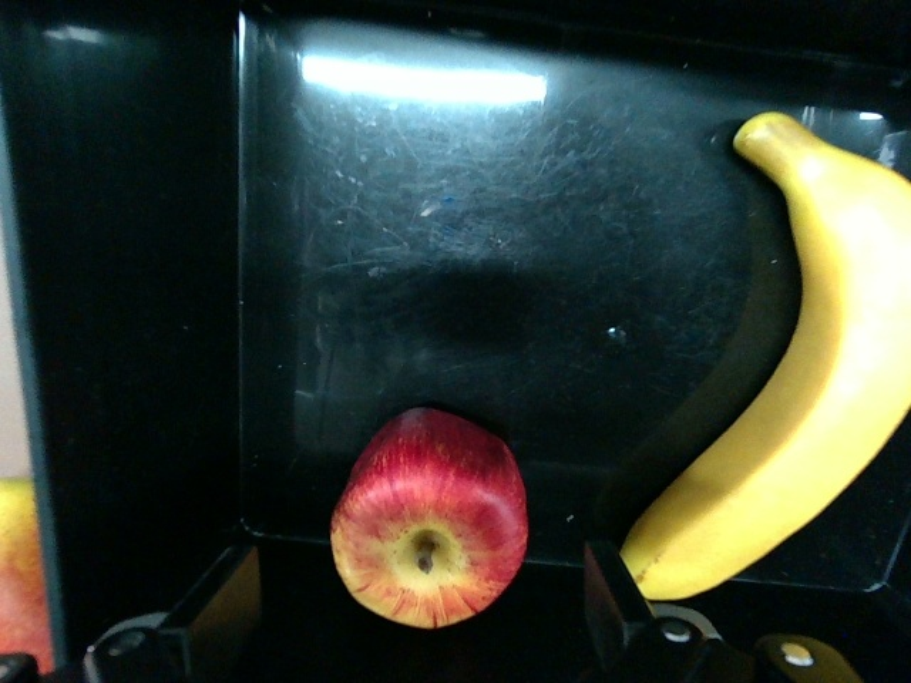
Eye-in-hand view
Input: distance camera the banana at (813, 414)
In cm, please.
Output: 19.2
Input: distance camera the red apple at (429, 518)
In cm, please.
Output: 17.3
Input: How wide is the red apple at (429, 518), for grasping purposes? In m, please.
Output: 0.063
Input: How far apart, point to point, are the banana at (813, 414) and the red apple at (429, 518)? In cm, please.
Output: 13.9
